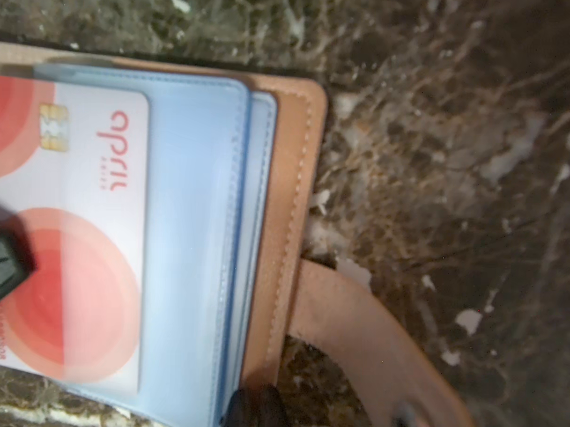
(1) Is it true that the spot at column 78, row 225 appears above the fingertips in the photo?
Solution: Yes.
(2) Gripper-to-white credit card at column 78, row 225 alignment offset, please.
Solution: I'd say 1.9 inches left and 1.9 inches up.
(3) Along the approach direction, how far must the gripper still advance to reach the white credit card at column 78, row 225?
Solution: 0.5 inches more.
